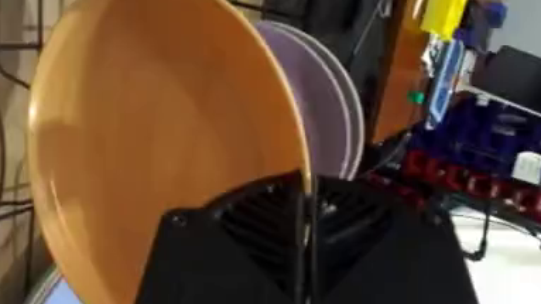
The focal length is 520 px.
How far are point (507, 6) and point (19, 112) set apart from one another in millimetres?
3831

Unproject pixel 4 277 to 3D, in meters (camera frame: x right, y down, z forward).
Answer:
(-0.187, 0.089, 0.377)

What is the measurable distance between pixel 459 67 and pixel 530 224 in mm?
746

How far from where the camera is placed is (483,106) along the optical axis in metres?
4.261

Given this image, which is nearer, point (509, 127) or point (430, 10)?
point (430, 10)

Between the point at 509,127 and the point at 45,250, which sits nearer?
the point at 45,250

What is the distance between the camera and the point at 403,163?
15.544 feet

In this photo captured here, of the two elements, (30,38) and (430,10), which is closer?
(30,38)

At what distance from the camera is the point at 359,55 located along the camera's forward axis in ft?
10.118

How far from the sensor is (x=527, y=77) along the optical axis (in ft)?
8.445

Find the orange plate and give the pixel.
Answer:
(160,130)

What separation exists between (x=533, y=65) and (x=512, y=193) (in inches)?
73.33

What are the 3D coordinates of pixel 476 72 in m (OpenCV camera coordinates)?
(1.091, -0.419, 2.670)

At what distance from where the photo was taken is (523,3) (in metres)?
3.509

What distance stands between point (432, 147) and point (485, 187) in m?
0.569

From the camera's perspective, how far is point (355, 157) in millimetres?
412

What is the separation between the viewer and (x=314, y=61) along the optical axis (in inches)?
15.31

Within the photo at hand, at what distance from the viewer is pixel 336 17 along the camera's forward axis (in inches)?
123.67
